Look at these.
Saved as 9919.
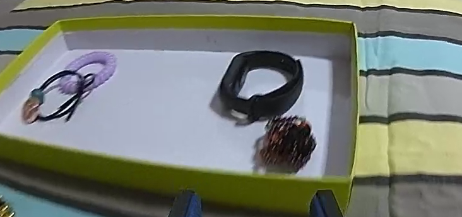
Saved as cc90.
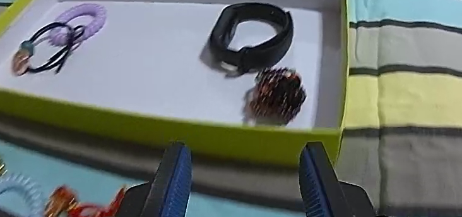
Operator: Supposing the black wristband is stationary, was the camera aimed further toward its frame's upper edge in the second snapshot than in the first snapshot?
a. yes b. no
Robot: b. no
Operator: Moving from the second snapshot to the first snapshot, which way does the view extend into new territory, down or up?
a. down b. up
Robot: b. up
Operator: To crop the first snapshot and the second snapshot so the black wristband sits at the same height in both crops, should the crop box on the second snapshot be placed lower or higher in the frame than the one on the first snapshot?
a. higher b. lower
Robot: a. higher
